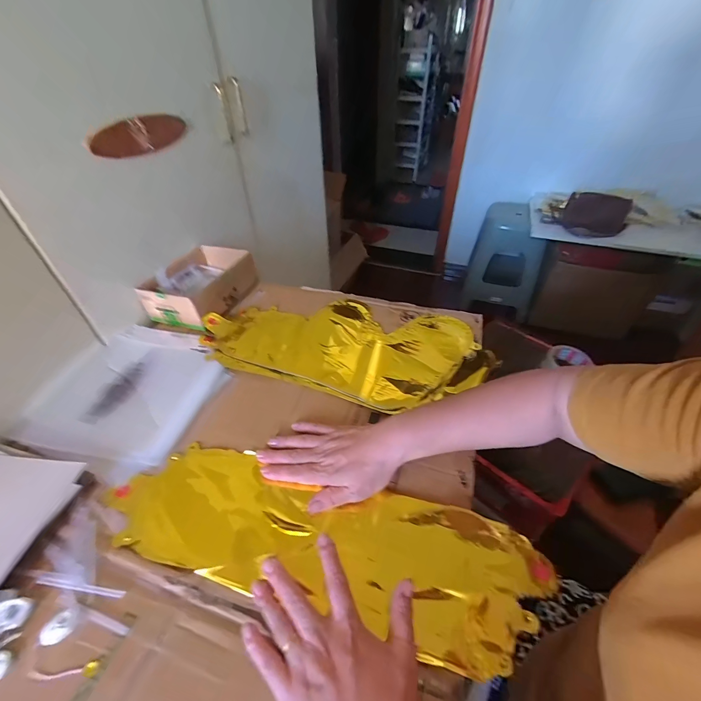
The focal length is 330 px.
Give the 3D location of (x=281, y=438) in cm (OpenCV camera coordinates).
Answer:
(-8.8, 11.1, 41.8)

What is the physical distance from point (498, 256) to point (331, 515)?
210.7cm

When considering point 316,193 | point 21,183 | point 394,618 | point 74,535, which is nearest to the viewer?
point 394,618

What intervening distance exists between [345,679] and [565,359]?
858mm

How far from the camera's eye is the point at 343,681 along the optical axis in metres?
0.24

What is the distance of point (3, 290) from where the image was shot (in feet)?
1.77

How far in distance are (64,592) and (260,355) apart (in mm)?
339

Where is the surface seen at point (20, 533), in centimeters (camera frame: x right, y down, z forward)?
(-34.0, 18.9, 33.9)

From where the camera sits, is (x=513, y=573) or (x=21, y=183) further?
(x=21, y=183)

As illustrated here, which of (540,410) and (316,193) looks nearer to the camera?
(540,410)

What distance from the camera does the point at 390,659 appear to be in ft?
0.83

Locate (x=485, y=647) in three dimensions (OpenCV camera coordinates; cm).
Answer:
(11.6, 25.5, 28.2)

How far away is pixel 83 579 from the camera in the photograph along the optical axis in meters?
0.31

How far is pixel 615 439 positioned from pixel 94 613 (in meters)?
0.48

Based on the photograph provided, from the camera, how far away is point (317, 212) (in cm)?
130.9

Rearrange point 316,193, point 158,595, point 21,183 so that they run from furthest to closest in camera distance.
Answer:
point 316,193, point 21,183, point 158,595

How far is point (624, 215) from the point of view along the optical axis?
1557 mm

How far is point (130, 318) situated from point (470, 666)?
0.76 metres

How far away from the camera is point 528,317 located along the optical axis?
1924 mm

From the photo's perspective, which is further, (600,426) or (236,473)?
(236,473)

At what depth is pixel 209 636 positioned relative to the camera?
284 millimetres

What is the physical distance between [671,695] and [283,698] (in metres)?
0.25

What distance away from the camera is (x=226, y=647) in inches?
10.98
